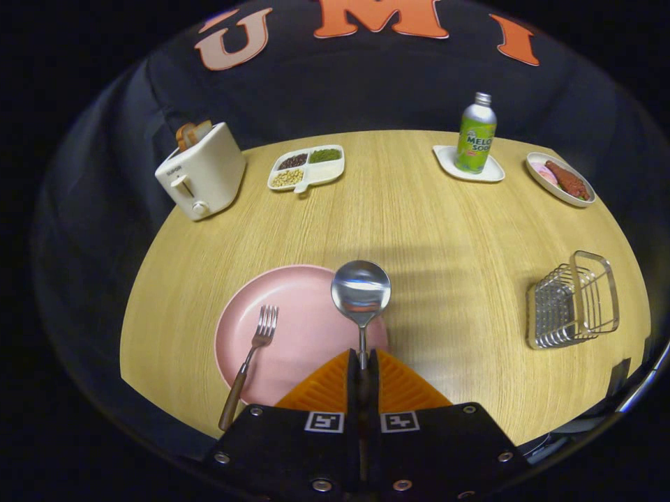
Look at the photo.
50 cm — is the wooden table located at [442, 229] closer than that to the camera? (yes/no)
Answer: yes
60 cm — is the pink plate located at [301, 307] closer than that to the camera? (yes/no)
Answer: yes
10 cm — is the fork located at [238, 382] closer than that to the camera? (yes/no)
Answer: no
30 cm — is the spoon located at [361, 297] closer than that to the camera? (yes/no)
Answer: yes
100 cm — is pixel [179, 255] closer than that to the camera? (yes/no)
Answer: yes
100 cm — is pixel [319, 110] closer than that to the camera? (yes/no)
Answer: yes
